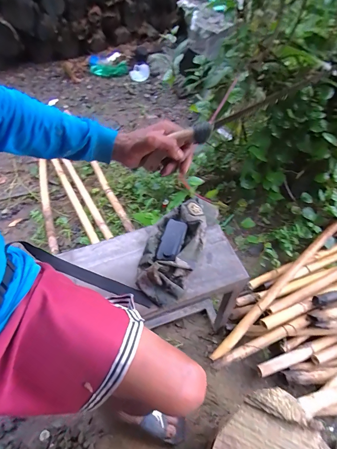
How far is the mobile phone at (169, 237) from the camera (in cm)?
62.2
